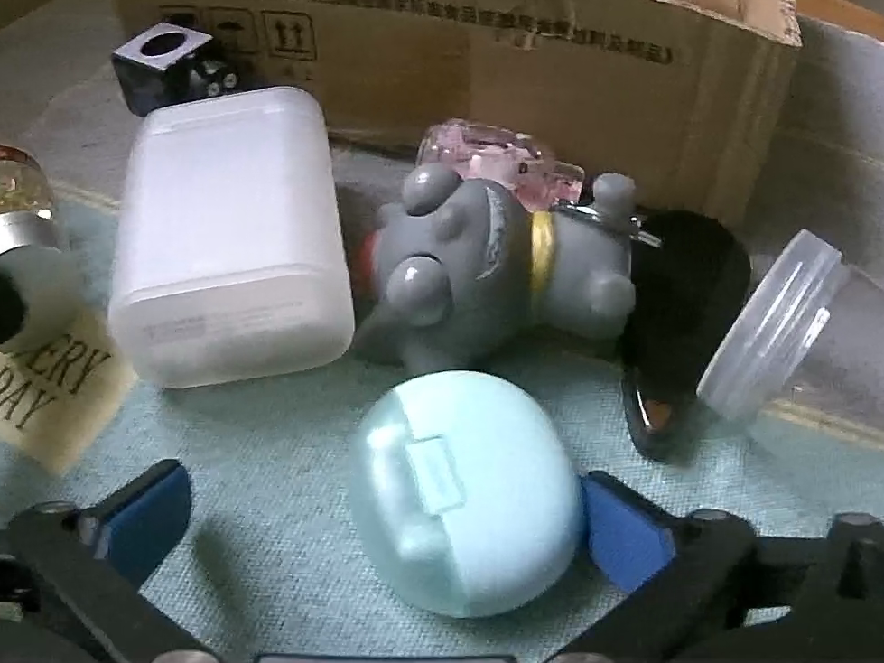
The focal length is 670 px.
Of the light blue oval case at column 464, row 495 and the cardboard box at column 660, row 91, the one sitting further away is the cardboard box.
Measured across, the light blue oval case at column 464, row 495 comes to 4.5 cm.
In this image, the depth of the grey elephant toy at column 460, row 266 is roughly 15.7 cm.
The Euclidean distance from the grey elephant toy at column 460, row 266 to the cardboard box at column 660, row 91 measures 8.6 cm.
